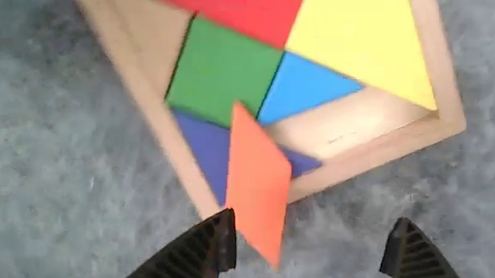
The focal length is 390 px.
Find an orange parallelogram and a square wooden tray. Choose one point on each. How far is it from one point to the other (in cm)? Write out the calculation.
Orange parallelogram: pixel (259, 182), depth ~ 15.6 cm
Square wooden tray: pixel (445, 84), depth ~ 15.7 cm
Gap in the image plane ~ 8.5 cm
Depth gap = 15.7 - 15.6 = 0.1 cm
Distance = sqrt(gap in the image plane**2 + depth gap**2) = sqrt(8.5**2 + 0.1**2) = 8.5 cm
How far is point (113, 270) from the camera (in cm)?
18.2
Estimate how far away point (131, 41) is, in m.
0.14
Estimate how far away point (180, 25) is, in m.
0.15
